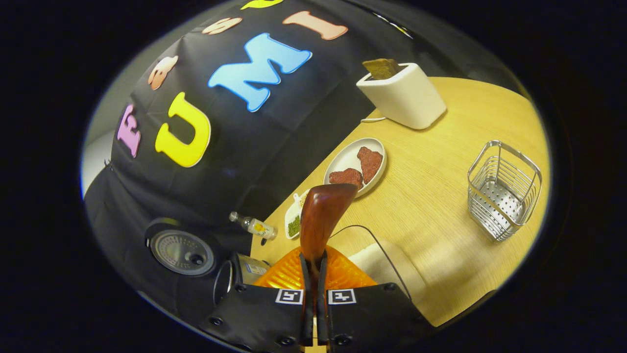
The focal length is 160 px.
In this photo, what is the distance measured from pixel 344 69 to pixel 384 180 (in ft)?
1.74

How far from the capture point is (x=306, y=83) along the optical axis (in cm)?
49.9

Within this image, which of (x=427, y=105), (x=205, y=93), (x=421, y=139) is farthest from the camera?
(x=205, y=93)

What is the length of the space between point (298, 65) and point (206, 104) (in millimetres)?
423

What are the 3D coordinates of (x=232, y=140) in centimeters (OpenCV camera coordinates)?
(-34.9, -18.9, 58.2)

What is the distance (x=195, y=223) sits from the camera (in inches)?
27.51

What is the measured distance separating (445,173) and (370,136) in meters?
0.33

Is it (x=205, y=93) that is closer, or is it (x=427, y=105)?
(x=427, y=105)

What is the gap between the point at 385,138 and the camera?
0.42 m

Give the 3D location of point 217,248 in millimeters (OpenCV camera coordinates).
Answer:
(-330, 261, 403)

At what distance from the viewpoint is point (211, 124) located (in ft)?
1.71

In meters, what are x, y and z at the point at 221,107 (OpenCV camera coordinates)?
(-0.387, -0.341, 0.495)

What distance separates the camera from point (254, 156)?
636 mm

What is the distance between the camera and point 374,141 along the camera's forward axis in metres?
0.40

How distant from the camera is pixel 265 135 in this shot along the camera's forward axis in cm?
59.6

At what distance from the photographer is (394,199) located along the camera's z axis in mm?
285

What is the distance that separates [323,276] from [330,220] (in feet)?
0.15

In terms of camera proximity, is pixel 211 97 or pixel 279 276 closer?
pixel 279 276

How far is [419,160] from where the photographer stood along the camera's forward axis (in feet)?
0.92

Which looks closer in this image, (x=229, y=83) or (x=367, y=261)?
(x=367, y=261)

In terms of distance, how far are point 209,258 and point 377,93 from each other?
0.72 m

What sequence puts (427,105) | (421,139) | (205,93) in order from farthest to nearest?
1. (205,93)
2. (421,139)
3. (427,105)

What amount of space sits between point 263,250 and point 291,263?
58.4cm
